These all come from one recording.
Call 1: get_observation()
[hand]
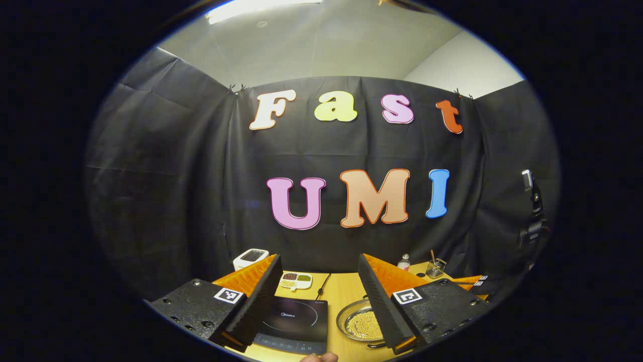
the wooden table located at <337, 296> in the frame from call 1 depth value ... 0.522 m
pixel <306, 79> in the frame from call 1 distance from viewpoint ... 0.798 m
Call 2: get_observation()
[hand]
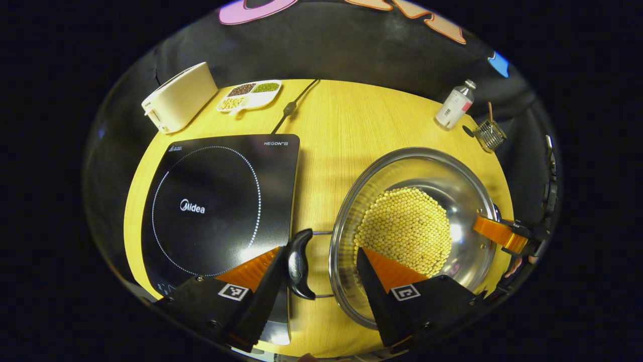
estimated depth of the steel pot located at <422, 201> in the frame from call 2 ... 0.207 m
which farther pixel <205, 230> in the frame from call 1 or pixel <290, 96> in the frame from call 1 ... Pixel <290, 96> in the frame from call 1
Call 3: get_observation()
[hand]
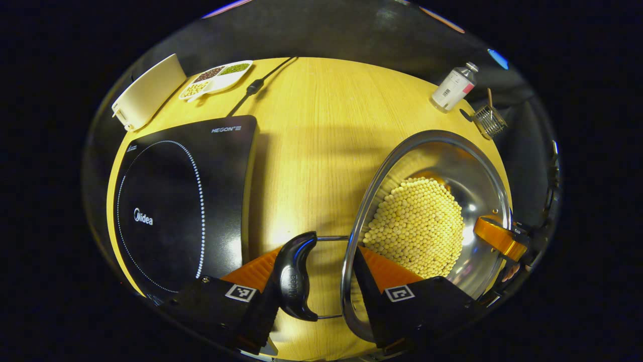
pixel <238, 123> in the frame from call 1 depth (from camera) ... 0.819 m
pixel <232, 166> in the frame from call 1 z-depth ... 0.815 m
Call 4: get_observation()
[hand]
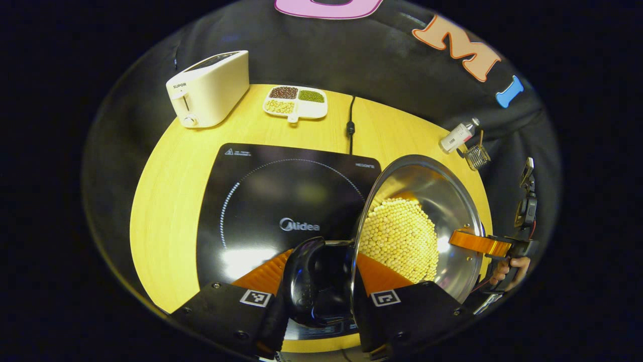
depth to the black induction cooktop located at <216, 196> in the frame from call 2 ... 0.158 m
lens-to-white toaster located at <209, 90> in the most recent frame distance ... 0.183 m
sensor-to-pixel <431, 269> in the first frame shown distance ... 0.543 m
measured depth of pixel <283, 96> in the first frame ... 0.801 m
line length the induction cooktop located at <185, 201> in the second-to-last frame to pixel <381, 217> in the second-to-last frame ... 0.190 m
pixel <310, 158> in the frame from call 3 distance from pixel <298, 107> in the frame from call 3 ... 0.095 m
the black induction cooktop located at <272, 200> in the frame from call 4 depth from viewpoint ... 0.198 m
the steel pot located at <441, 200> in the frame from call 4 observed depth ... 0.208 m
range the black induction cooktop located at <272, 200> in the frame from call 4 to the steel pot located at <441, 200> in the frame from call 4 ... 0.260 m
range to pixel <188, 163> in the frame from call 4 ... 0.231 m
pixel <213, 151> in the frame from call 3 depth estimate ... 0.117 m
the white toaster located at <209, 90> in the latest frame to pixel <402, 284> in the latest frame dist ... 0.380 m
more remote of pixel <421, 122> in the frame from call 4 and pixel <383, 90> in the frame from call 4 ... Pixel <421, 122> in the frame from call 4
